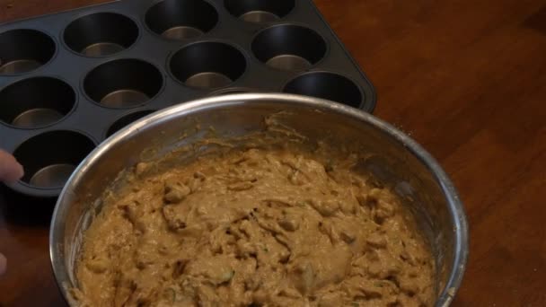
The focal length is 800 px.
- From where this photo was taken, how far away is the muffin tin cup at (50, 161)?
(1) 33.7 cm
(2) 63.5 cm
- 2
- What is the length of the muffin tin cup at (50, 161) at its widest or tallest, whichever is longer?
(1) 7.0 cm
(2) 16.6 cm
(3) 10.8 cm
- 1
